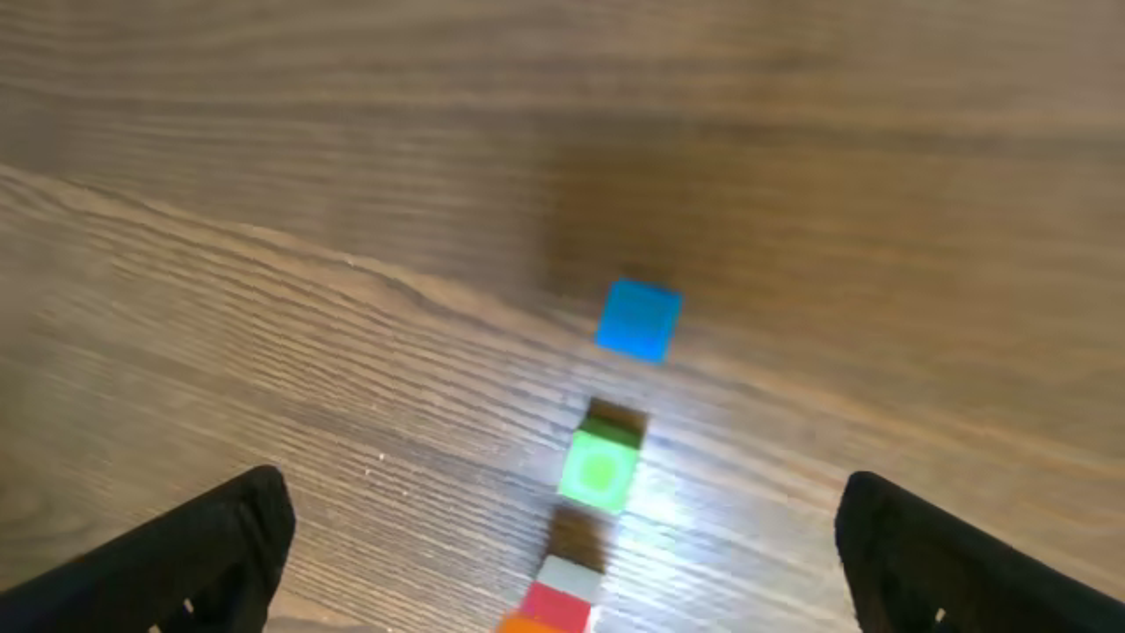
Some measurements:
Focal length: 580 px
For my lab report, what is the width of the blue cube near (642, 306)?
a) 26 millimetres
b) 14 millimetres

a) 26 millimetres

